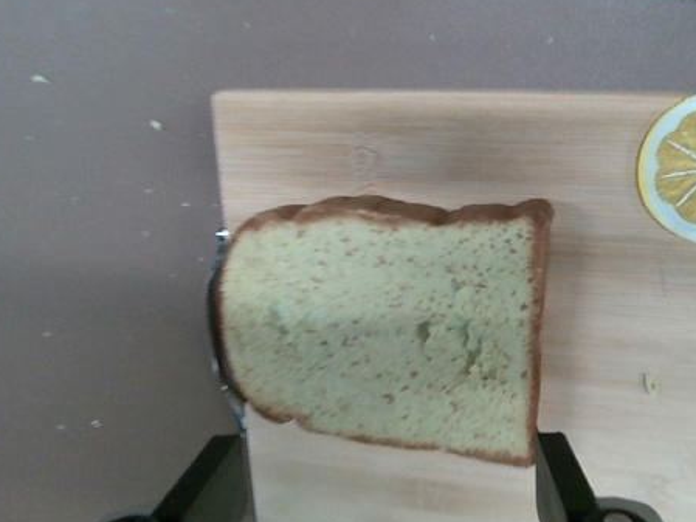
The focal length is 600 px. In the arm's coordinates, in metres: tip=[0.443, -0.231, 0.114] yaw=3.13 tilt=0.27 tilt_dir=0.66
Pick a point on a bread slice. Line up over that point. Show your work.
Bread slice: at (380, 316)
Where the gripper would land: (448, 316)
Offset right in the picture ≈ -0.029 m
Offset up in the picture ≈ -0.002 m
Picture right, in the arm's axes = (cos(yaw), sin(yaw)) = (cos(3.13), sin(3.13)) = (-1.000, 0.012)
Picture up, in the arm's axes = (-sin(yaw), cos(yaw)) = (-0.012, -1.000)
Move = offset right · picture right + offset up · picture up = -0.029 · (-1.000, 0.012) + (-0.002) · (-0.012, -1.000) = (0.029, 0.002) m
New position = tip + move = (0.443, -0.231) + (0.029, 0.002) = (0.472, -0.229) m
Length of the move = √(0.029² + 0.002²) = 0.029 m
Already lined up (within 0.02 m)? 0.029 ≥ 0.02, so no
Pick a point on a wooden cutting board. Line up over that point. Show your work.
Wooden cutting board: at (645, 304)
Where the gripper would land: (448, 316)
Offset right in the picture ≈ 0.080 m
Offset up in the picture ≈ 0.005 m
Picture right, in the arm's axes = (cos(yaw), sin(yaw)) = (cos(3.13), sin(3.13)) = (-1.000, 0.012)
Picture up, in the arm's axes = (-sin(yaw), cos(yaw)) = (-0.012, -1.000)
Move = offset right · picture right + offset up · picture up = 0.080 · (-1.000, 0.012) + 0.005 · (-0.012, -1.000) = (-0.080, -0.004) m
New position = tip + move = (0.443, -0.231) + (-0.080, -0.004) = (0.363, -0.235) m
Length of the move = √((-0.080)² + (-0.004)²) = 0.080 m
Already lined up (within 0.02 m)? 0.080 ≥ 0.02, so no
